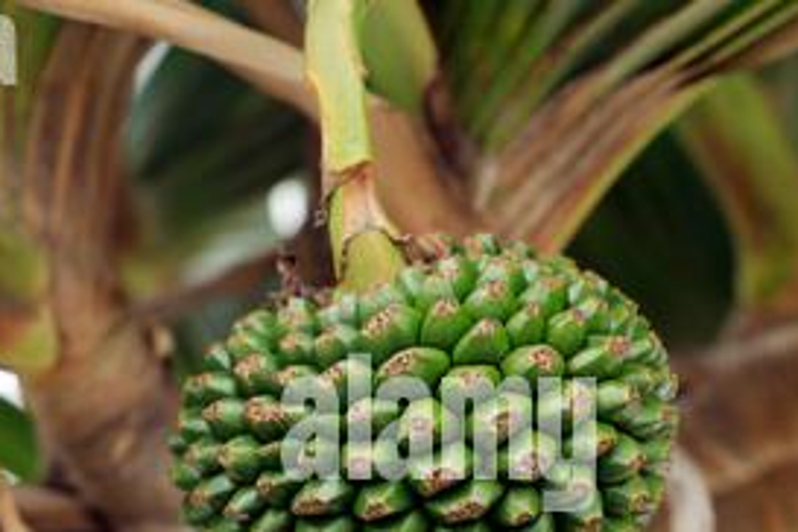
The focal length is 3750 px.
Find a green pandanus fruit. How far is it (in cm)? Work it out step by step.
Position in the image: (431, 442)
Edges: (185, 501), (670, 384)
Size in pixels = sqrt((670 - 185)**2 + (501 - 384)**2) = 499 px
Physical size ~ 17.0 cm
Depth = focal length * physical size / size in pixels = 3750 * 17.0 / 499 = 127.8 cm
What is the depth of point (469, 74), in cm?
147.0
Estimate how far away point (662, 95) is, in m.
1.46
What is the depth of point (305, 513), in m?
1.28
